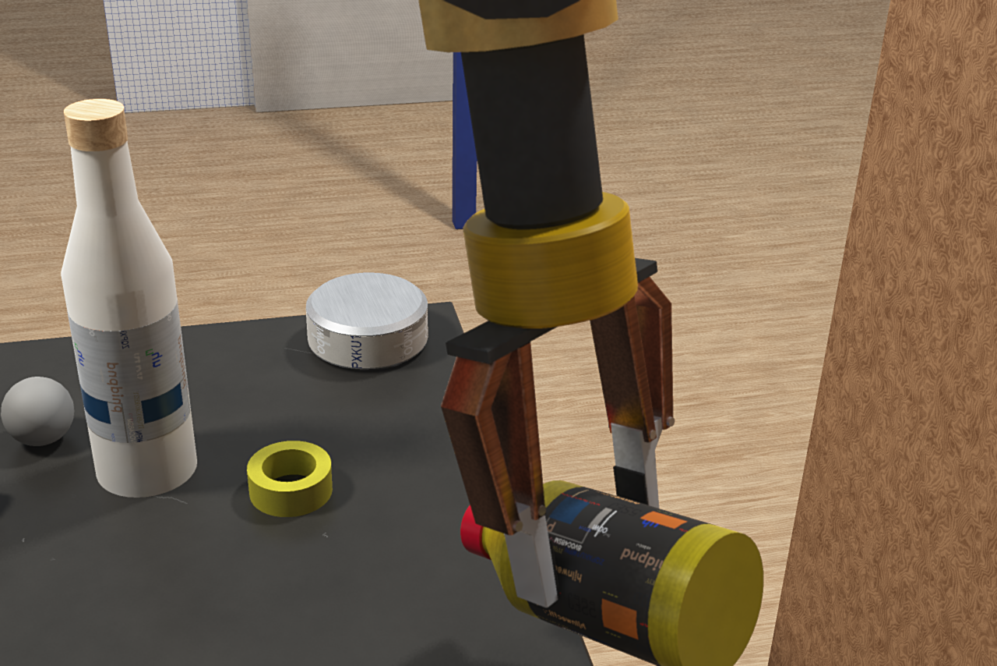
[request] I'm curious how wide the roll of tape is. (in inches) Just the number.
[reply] 1.9
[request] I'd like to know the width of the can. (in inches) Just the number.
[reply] 3.2
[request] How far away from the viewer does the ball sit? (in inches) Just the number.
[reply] 30.4
